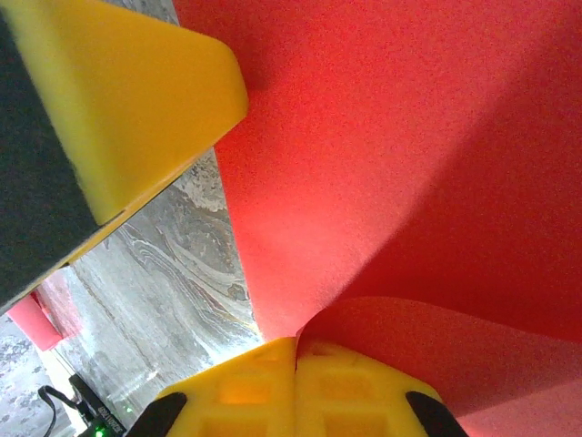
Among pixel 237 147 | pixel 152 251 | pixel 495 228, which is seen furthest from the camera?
pixel 152 251

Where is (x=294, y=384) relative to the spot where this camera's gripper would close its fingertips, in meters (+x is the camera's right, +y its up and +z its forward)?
(-0.001, 0.004, -0.027)

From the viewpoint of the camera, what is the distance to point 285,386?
2.58 inches

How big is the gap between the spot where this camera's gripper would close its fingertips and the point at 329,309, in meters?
0.019

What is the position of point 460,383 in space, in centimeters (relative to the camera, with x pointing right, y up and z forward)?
(3.2, -3.1, 6.7)

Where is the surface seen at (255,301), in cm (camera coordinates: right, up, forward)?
(-1.2, -2.7, 11.6)

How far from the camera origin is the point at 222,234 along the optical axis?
11.3 cm

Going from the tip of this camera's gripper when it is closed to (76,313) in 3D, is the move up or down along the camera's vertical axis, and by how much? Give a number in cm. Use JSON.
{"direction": "down", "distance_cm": 4.5}

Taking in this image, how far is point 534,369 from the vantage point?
61 millimetres

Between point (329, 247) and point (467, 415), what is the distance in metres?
0.045

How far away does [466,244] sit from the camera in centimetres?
6.4

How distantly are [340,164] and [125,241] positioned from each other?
0.429ft

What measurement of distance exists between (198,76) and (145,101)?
13 millimetres

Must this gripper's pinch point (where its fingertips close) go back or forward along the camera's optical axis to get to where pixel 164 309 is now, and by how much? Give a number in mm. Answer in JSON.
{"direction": "forward", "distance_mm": 75}

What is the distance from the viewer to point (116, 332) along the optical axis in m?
0.240

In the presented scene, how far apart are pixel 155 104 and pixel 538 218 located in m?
0.064

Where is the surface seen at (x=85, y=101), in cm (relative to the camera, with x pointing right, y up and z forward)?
(-2.9, 1.7, 5.0)

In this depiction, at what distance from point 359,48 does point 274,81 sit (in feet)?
0.071

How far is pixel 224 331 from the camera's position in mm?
138

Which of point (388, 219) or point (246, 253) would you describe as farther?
point (246, 253)

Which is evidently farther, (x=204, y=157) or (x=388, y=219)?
(x=204, y=157)

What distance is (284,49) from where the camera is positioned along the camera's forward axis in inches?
2.87

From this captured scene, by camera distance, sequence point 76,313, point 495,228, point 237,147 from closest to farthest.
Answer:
point 495,228
point 237,147
point 76,313

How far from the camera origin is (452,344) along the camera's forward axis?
0.067 meters

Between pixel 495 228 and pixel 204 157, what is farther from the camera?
pixel 204 157

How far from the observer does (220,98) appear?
0.070 m

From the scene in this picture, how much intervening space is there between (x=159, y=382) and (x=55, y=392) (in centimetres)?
33.0
